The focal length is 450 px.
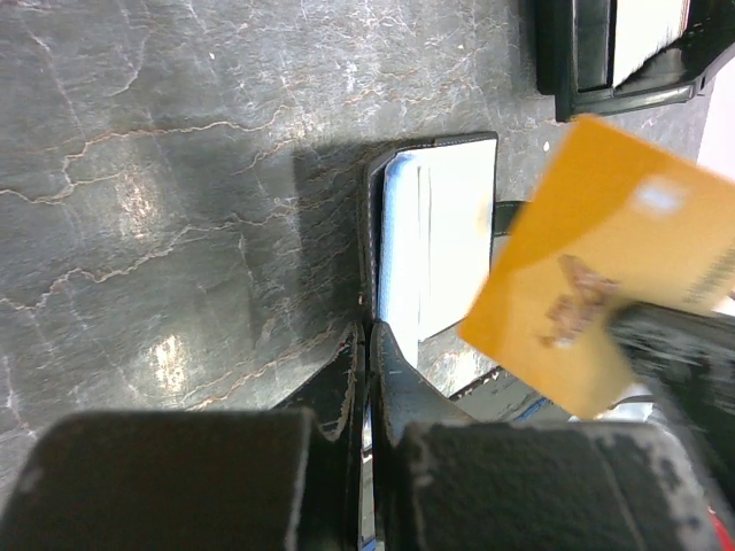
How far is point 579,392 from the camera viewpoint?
0.144 meters

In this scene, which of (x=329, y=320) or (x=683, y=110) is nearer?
(x=329, y=320)

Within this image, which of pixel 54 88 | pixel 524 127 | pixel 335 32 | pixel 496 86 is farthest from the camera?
pixel 524 127

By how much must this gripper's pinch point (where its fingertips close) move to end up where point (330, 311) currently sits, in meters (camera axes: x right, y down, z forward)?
(-0.017, -0.005, 0.045)

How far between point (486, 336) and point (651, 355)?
51 millimetres

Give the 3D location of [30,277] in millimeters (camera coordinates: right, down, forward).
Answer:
(-90, 0, 116)

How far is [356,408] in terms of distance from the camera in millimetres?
83

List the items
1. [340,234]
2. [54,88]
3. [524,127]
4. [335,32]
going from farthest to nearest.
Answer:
1. [524,127]
2. [340,234]
3. [335,32]
4. [54,88]

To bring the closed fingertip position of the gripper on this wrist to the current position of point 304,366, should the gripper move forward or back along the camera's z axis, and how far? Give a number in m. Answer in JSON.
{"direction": "forward", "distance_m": 0.042}

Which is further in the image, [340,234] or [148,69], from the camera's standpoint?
[340,234]

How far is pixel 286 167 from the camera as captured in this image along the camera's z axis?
16.3 cm

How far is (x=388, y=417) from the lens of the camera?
0.075m

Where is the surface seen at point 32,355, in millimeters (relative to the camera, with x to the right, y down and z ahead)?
(-93, 21, 121)

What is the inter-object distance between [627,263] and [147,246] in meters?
0.139

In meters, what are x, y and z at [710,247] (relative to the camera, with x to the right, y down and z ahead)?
(0.084, -0.007, 0.112)

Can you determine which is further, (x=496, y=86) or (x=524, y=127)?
(x=524, y=127)

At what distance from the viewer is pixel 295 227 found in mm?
172

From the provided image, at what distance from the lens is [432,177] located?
0.213 m

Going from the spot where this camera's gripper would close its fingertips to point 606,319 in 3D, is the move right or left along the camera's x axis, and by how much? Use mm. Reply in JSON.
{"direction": "right", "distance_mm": 70}

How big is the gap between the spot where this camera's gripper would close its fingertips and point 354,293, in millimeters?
55

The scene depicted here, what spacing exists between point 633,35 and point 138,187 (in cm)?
25.4

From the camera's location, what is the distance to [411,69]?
0.640ft

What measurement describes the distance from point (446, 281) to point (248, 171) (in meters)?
0.128

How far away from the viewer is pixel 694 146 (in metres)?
0.589

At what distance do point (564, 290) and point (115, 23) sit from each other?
145 millimetres

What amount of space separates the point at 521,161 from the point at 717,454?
201 millimetres

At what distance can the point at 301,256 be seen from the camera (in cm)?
17.7
